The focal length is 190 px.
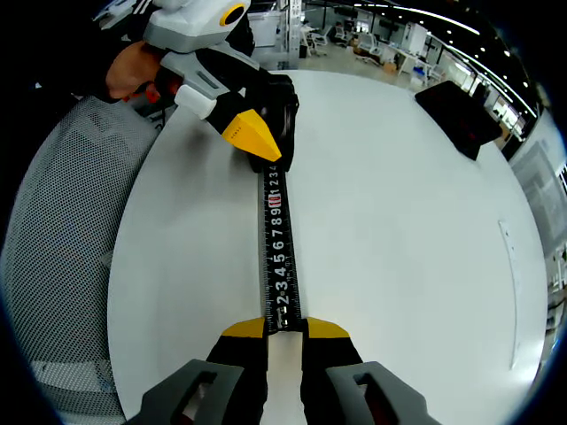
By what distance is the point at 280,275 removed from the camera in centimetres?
12.1

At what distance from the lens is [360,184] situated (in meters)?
0.188

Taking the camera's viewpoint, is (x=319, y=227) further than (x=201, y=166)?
No

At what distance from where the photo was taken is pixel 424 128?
25.6cm

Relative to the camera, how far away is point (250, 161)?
0.630 ft

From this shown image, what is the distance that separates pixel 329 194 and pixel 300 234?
0.171 feet

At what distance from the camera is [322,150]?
210 mm

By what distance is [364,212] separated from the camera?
0.172m

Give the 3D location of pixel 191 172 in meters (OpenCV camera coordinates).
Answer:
(-0.111, -0.062, 0.197)

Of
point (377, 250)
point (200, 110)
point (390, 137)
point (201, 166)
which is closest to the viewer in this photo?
point (200, 110)

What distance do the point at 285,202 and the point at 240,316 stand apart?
9.7 centimetres

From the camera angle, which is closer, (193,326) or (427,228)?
(193,326)

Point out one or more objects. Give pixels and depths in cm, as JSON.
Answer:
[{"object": "blade", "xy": [278, 258], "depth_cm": 12.6}]

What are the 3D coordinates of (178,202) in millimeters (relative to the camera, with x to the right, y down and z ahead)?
(-115, -24, 178)

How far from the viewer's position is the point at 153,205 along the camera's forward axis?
0.177 meters

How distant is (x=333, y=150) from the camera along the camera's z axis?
0.210 metres

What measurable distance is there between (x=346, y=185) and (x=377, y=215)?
45 mm

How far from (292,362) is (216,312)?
0.071 meters
